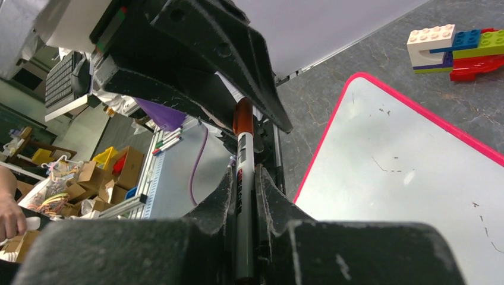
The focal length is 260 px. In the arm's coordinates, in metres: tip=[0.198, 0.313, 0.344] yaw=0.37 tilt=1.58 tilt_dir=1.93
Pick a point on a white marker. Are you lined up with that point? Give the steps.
White marker: pixel (243, 196)
Going straight down, the gripper lands at: (381, 279)
Offset right in the picture ≈ 0.019 m (as if seen from straight overhead; perspective puts the point's pixel left of the landing spot)
Offset up in the picture ≈ -0.034 m (as if seen from straight overhead; perspective puts the point's pixel above the landing spot)
Picture right, in the arm's axes = (cos(yaw), sin(yaw)) = (cos(0.37), sin(0.37)) = (0.932, 0.362)
Picture up, in the arm's axes = (-sin(yaw), cos(yaw)) = (-0.362, 0.932)
Move = offset right × picture right + offset up × picture up = 0.019 × (0.932, 0.362) + (-0.034) × (-0.362, 0.932) = (0.030, -0.025) m
New position = tip + move = (0.198, 0.313) + (0.030, -0.025) = (0.228, 0.288) m
Length of the move = √(0.030² + (-0.025)²) = 0.039 m
Lined up (within 0.02 m)? 0.039 ≥ 0.02, so no
